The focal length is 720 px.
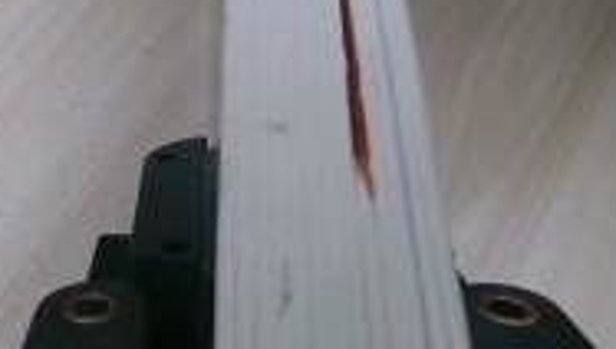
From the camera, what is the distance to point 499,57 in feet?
0.764

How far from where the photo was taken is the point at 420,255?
0.078 meters

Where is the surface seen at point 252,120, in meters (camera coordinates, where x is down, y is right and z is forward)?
(-0.006, -0.007, 0.084)

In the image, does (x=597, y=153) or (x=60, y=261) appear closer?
(x=60, y=261)

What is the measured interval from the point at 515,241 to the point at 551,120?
0.145 feet

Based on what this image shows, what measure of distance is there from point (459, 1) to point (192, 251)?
0.180m

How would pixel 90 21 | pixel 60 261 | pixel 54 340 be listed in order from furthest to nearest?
pixel 90 21
pixel 60 261
pixel 54 340

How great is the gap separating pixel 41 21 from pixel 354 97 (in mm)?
155

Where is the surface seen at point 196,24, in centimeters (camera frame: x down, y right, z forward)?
(-4.7, -3.5, 22.0)

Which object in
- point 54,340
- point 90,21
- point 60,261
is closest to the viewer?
point 54,340

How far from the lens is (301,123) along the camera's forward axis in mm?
85

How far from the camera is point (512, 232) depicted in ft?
0.665

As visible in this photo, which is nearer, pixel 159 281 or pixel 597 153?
pixel 159 281

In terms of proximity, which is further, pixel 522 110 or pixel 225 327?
pixel 522 110

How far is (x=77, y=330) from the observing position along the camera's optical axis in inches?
2.78

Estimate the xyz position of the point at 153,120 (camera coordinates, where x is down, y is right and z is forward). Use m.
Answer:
(-0.016, -0.044, 0.200)

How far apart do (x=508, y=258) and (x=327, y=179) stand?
0.424 ft

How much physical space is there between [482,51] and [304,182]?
0.547 ft

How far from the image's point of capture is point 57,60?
0.672 feet

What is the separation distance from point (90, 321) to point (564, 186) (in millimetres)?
169

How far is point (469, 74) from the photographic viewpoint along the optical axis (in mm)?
227

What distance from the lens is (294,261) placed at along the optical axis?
2.93 inches

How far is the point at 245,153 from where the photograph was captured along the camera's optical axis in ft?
0.266
